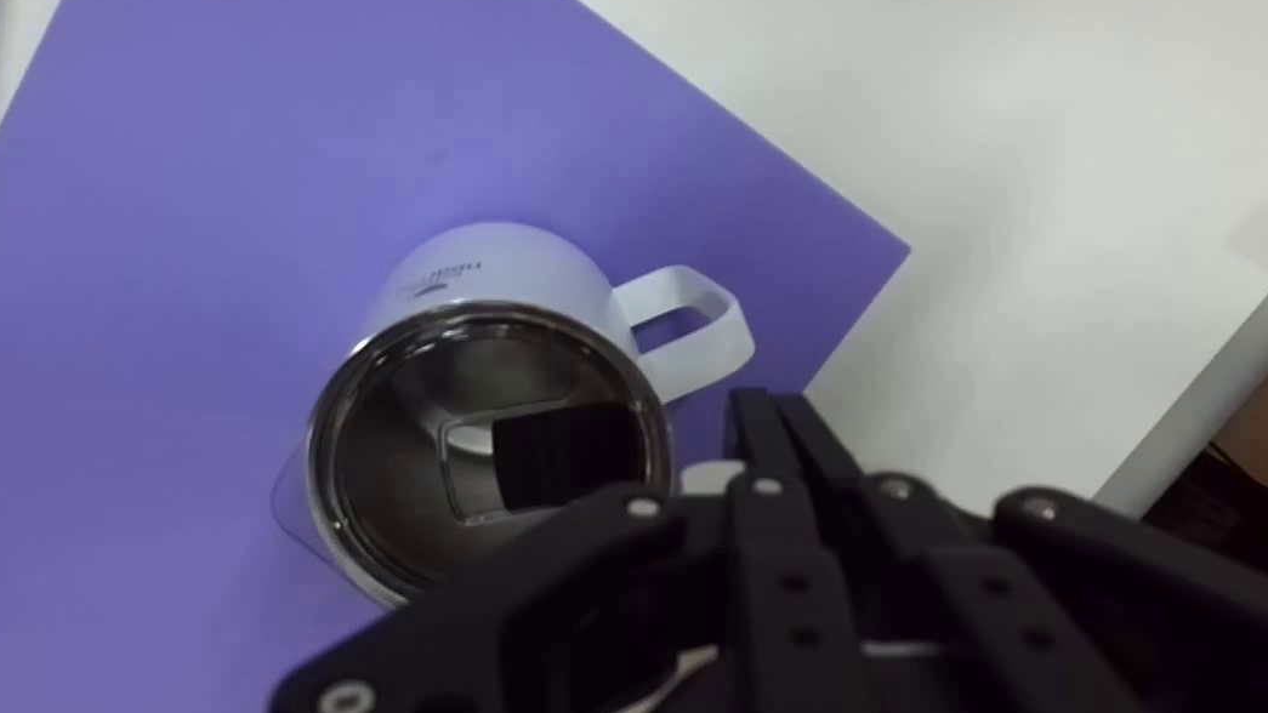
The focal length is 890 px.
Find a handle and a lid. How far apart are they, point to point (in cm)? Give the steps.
Handle: pixel (687, 364), depth ≈ 22.1 cm
Lid: pixel (477, 364), depth ≈ 20.5 cm
Gap in the image plane ≈ 5.0 cm
Depth gap = 22.1 - 20.5 = 1.6 cm
Straight-line distance = √(gap in the image plane² + depth gap²) = √(5.0² + 1.6²) = 5.2 cm
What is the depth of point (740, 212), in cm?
29.8
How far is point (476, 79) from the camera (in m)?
0.277
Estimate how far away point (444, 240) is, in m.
0.272
